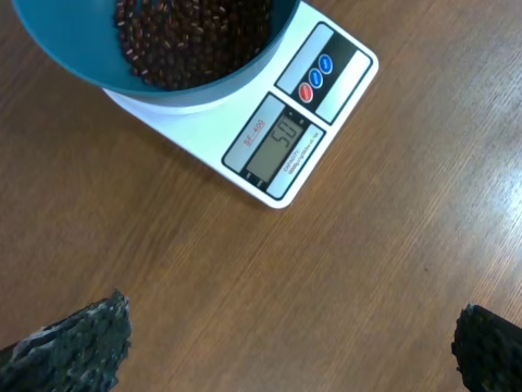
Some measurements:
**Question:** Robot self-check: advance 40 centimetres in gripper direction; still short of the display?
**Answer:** No.

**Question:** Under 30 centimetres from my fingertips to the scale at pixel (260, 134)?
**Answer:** Yes.

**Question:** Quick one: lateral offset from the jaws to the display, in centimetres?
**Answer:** 1.1 centimetres to the left.

